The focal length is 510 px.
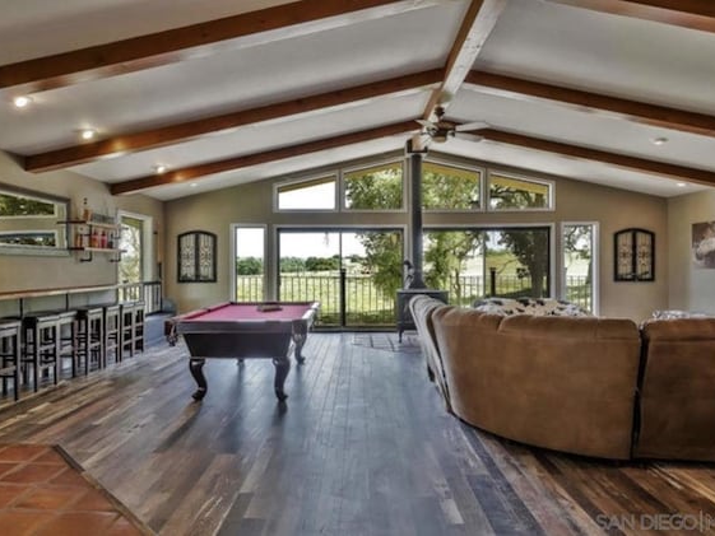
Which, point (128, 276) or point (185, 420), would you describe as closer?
point (185, 420)

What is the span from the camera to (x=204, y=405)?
4.56 metres

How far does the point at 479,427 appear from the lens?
3862 millimetres

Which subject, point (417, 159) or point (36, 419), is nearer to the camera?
point (36, 419)

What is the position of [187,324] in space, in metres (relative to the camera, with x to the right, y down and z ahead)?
(-1.52, 0.50, 4.53)

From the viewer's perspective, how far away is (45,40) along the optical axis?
339 centimetres

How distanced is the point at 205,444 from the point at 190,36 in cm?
291

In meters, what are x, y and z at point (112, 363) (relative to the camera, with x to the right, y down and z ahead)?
(-3.14, 1.23, 6.48)

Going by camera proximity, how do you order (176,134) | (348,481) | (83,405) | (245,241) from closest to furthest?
(348,481) < (83,405) < (176,134) < (245,241)

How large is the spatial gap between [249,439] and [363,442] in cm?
83

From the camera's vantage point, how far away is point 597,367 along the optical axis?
3214 millimetres

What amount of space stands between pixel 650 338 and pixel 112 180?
6.99 m

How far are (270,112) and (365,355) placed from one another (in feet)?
11.4

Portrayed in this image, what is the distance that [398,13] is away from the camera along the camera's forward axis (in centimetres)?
410

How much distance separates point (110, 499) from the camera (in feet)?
3.78

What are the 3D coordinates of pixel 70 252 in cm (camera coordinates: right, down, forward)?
(-362, -19, 635)

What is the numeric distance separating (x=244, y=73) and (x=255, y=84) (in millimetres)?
351

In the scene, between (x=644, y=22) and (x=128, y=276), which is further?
(x=128, y=276)

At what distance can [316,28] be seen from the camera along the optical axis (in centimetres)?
381

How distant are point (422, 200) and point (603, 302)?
3882 mm

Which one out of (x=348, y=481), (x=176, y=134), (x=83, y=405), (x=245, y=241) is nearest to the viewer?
(x=348, y=481)

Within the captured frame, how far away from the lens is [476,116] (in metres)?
7.51

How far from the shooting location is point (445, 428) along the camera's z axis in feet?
13.0
